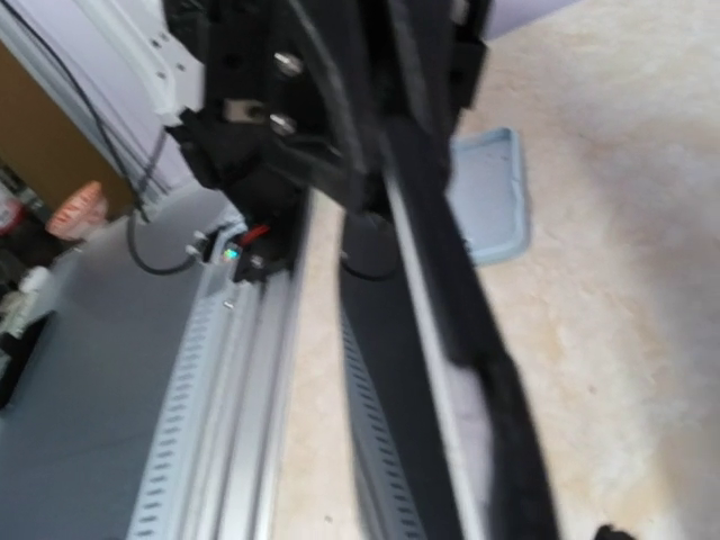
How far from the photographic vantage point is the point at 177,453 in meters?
0.416

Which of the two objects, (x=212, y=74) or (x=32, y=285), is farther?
(x=32, y=285)

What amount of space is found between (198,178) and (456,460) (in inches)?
18.98

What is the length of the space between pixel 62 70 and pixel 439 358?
30.54 inches

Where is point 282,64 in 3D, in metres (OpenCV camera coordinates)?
(-0.022, -0.063, 0.168)

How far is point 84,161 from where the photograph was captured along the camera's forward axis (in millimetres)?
1569

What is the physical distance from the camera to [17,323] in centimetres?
79.9

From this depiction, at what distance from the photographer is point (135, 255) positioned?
60.3 centimetres

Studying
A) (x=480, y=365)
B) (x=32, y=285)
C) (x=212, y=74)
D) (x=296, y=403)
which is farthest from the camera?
(x=32, y=285)

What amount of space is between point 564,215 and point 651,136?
0.095 m

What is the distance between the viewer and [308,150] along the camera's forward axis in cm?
16.8

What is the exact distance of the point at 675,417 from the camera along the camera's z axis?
249 mm

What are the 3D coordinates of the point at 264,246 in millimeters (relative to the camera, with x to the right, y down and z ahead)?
(-85, -22, 540)

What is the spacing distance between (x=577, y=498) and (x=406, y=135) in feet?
0.676

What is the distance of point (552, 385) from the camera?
11.79 inches

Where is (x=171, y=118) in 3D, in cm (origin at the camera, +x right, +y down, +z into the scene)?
(-15.9, -13.2, 47.9)

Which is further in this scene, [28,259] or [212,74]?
[28,259]

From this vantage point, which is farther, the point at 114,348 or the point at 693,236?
the point at 114,348

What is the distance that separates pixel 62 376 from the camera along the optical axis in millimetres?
612

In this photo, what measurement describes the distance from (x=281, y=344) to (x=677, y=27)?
0.453 meters

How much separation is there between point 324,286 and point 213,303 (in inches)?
5.15

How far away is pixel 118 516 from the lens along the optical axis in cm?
39.9

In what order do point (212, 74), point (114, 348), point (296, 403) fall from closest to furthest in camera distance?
point (212, 74) → point (296, 403) → point (114, 348)
